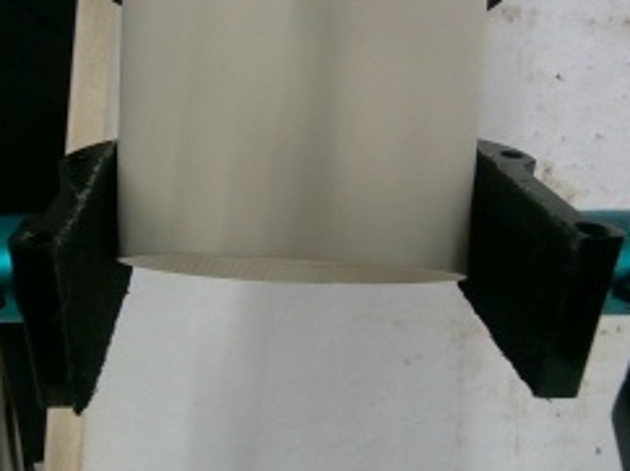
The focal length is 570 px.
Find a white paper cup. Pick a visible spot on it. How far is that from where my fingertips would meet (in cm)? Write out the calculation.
Where the fingertips would meet: at (289, 243), depth ≈ 11.2 cm
White paper cup: at (303, 3), depth ≈ 6.5 cm
Forward = object depth − fingertip depth = 6.5 − 11.2 = -4.7 cm
Right of the fingertips ≈ -0.2 cm
Down from the fingertips ≈ -3.0 cm
Straight-line distance = √(forward² + right² + down²) = √((-4.7)² + (-0.2)² + (-3.0)²) = 5.6 cm
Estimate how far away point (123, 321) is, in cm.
21.4
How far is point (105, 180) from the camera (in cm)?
8.6
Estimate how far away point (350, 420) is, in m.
0.215
